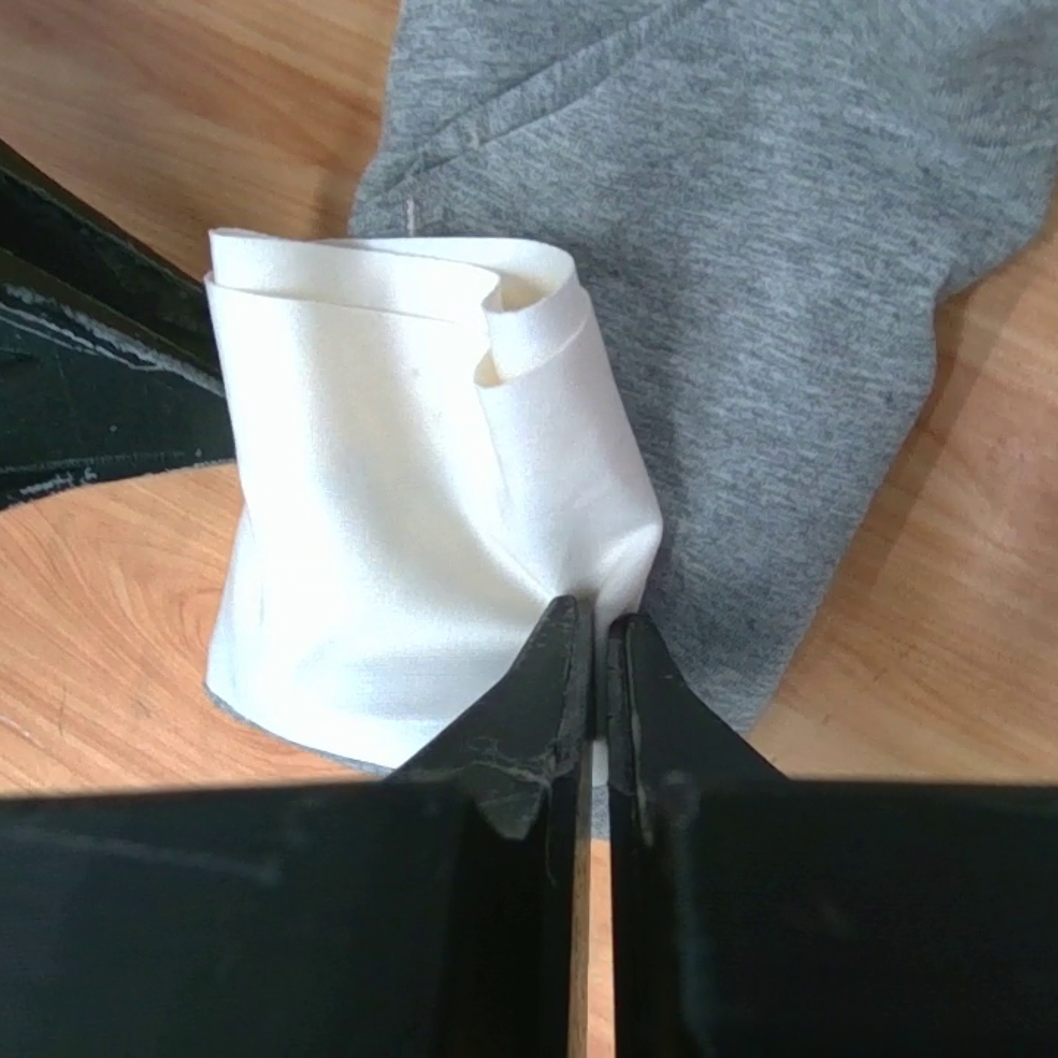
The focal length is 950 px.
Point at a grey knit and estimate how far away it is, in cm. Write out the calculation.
Location: (778, 156)
Edge pixels: (393, 57), (934, 363)
Span in pixels = sqrt((934 - 393)**2 + (363 - 57)**2) = 622 px
Physical span ~ 9.4 cm
Distance from the camera = focal length * physical span / span in pixels = 950 * 9.4 / 622 = 14.4 cm
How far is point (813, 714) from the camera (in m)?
0.157
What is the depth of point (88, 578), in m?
0.195
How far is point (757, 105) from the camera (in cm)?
13.5
